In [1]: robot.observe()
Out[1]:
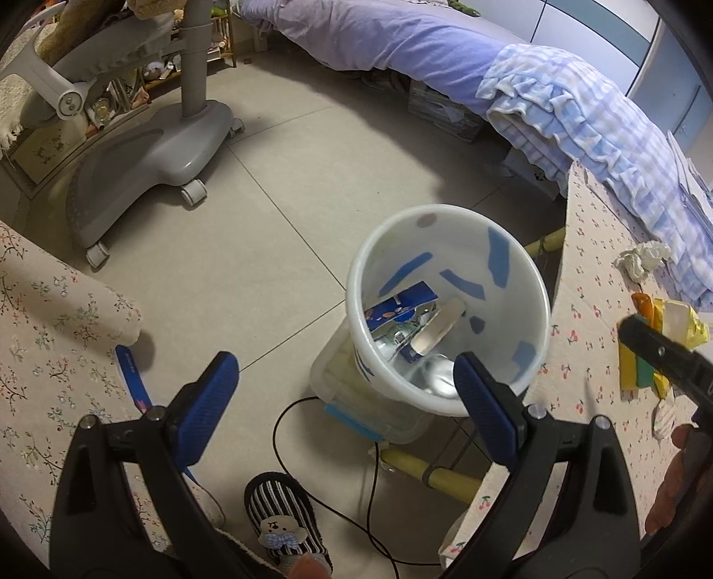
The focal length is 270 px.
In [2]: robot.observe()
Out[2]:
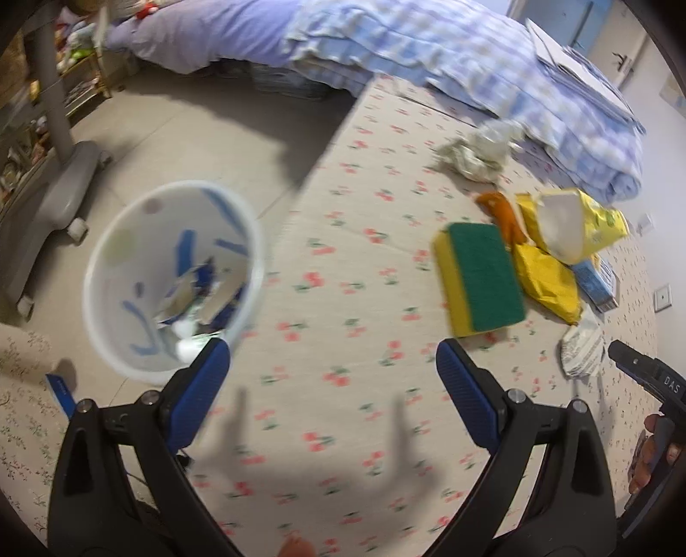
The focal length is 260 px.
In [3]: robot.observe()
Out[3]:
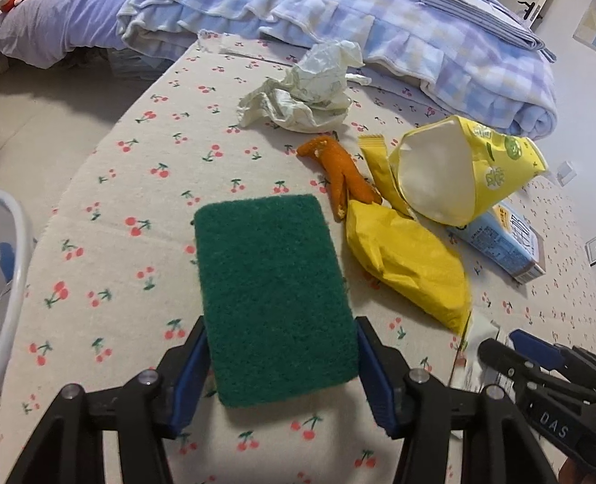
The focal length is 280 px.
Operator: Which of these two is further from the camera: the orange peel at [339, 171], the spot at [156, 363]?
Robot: the orange peel at [339, 171]
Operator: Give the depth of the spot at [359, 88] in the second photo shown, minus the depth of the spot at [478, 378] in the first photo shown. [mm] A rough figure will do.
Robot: 358 mm
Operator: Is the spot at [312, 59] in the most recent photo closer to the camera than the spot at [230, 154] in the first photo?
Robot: yes
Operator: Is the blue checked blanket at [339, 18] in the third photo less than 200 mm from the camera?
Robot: no
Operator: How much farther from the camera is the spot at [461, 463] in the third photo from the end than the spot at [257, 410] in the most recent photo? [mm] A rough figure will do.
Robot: 289 mm
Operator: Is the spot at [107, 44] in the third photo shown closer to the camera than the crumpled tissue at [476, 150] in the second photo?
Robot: no
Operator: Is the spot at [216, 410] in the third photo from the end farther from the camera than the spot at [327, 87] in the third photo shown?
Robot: no
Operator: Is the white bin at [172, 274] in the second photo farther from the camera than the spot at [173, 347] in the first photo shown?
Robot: no
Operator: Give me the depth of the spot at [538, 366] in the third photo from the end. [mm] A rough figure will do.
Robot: 176 mm
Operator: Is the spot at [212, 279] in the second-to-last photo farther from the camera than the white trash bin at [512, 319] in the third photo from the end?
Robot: yes
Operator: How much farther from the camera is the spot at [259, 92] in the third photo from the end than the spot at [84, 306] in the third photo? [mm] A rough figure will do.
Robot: 745 mm
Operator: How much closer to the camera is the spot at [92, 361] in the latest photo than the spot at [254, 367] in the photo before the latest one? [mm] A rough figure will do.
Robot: 53 mm
